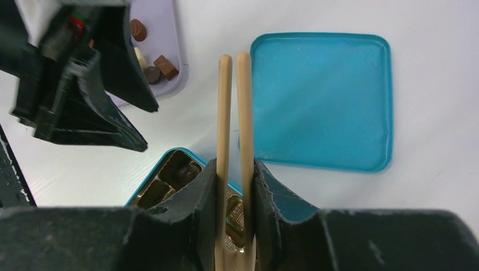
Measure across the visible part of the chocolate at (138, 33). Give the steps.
Physical span ~ 3.2 cm
Endpoints: (138, 20), (138, 41)
Span in pixels = 41 - 20 = 21 px
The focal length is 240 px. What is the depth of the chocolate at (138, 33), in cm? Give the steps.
Distance from the camera = focal length * physical span / span in pixels = 240 * 3.2 / 21 = 36.6 cm
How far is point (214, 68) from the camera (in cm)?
36.3
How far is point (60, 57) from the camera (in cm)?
13.9
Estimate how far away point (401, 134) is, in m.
0.301
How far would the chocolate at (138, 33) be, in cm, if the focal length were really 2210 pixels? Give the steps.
Distance from the camera = focal length * physical span / span in pixels = 2210 * 3.2 / 21 = 336.8 cm
